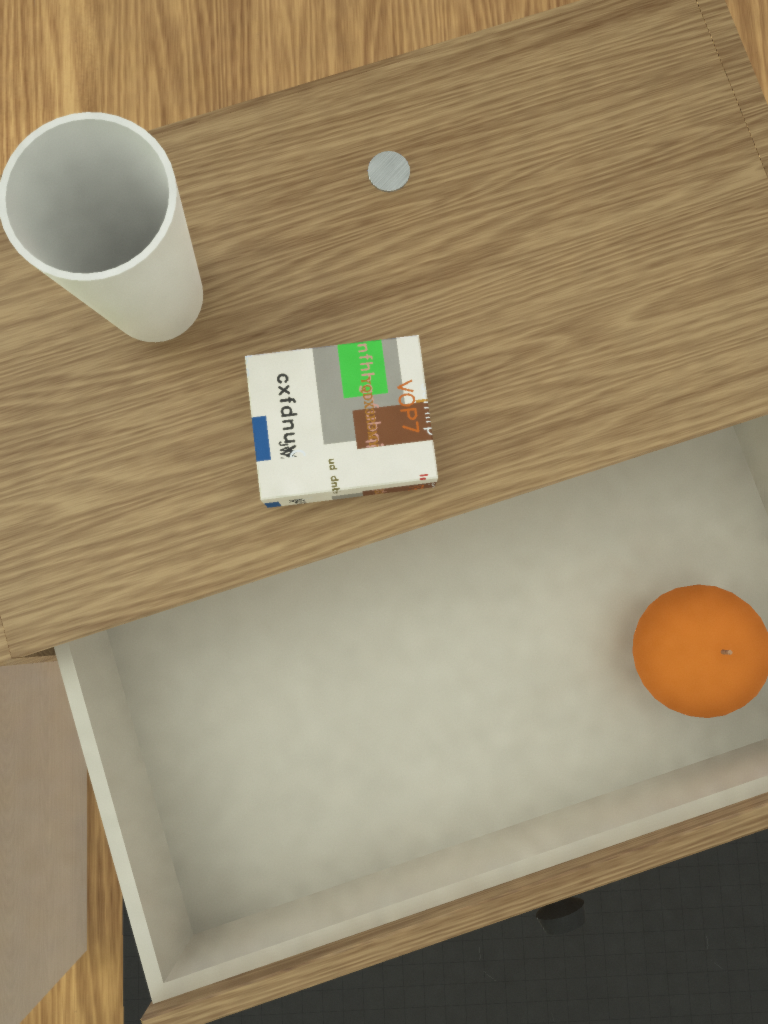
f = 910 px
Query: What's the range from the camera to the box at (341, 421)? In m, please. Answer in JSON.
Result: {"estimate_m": 0.441}
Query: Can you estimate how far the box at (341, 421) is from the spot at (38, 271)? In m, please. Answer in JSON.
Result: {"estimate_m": 0.187}
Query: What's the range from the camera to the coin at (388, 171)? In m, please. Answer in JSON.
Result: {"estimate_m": 0.487}
